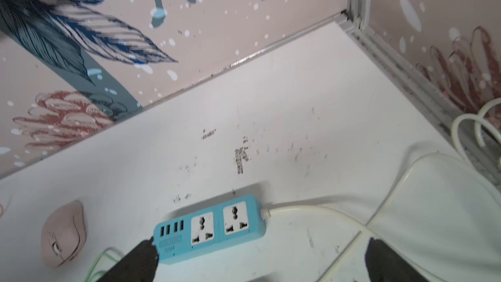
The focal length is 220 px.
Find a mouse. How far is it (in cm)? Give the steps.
Position in the image: (62, 237)
Edges: (60, 207), (65, 262)
Apparent span = sqrt((65 - 60)^2 + (262 - 207)^2) = 55 px
Actual span ≈ 9.6 cm
Distance = focal length * actual span / apparent span = 220 * 9.6 / 55 = 38.4 cm
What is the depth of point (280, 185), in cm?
33.0
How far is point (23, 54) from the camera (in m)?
0.417
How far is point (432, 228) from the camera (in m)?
0.252
